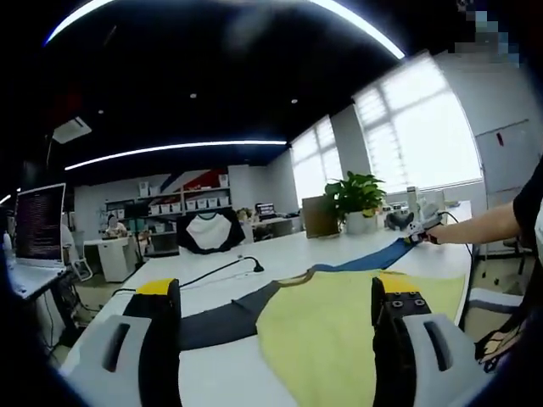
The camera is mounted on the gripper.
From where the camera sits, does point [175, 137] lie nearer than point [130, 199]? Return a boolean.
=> true
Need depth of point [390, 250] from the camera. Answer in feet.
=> Close to 1.7 ft.
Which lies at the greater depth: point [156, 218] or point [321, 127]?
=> Point [156, 218] is further.
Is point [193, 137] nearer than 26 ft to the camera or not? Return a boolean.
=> true
